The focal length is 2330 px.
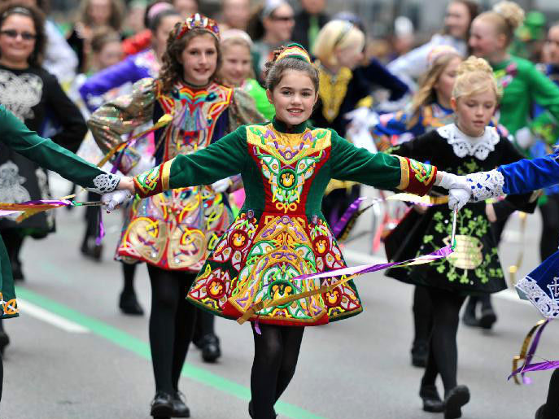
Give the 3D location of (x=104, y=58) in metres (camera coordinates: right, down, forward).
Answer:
(-1.71, -1.48, 22.74)

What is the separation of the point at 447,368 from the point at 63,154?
2.60m

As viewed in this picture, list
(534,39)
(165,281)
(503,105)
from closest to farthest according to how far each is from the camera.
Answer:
(165,281), (503,105), (534,39)

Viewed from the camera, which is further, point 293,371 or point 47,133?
point 47,133

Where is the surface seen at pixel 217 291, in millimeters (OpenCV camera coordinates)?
(-276, 366, 10379)

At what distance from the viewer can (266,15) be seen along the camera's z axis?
821 inches

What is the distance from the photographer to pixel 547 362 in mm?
10755

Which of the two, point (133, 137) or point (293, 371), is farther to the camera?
point (133, 137)

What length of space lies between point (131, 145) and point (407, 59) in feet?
24.7

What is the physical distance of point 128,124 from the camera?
12582 millimetres

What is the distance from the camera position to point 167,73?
12.6 m

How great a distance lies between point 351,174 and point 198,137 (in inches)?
84.5

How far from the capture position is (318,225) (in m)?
10.4

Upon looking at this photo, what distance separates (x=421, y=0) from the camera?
56.5m

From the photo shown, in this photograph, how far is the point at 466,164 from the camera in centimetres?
1244

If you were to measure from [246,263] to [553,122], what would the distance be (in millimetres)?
8284

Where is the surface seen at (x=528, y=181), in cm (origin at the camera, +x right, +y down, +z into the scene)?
(113, -13, 1054)

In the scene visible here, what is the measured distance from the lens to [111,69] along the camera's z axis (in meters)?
16.5

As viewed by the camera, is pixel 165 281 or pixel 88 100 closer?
pixel 165 281

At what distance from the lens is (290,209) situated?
1031 cm

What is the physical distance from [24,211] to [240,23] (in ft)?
31.1

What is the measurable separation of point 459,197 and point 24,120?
4.49 metres

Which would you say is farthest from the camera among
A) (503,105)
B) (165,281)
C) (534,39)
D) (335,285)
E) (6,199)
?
(534,39)
